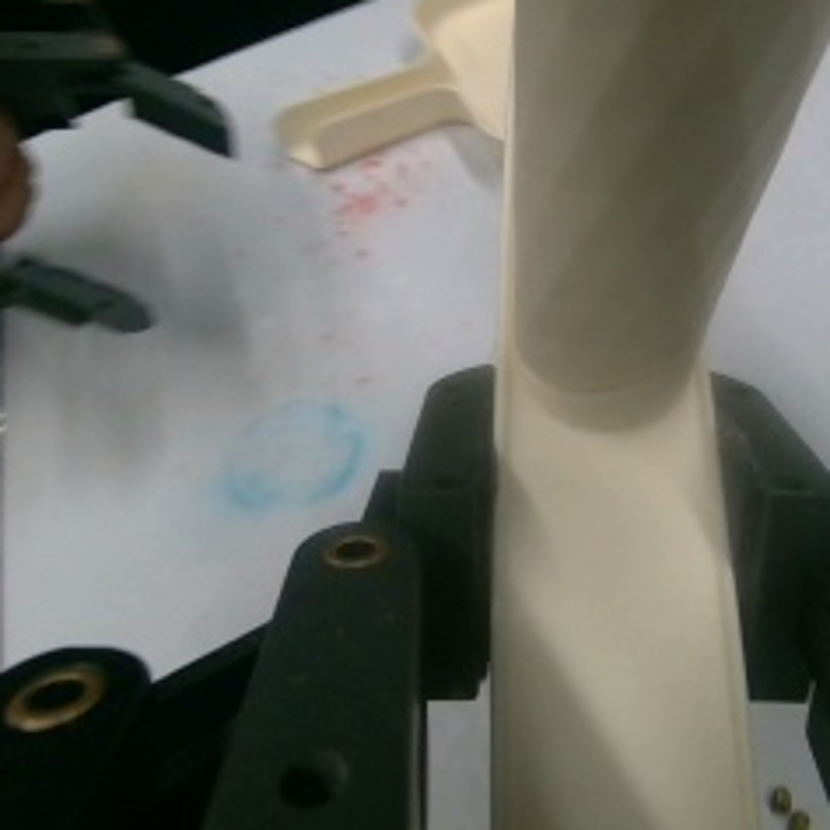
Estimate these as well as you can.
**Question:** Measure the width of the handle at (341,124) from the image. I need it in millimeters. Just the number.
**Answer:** 29

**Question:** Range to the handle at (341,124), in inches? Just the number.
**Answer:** 13.6

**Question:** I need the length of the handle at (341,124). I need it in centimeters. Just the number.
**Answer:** 8.2

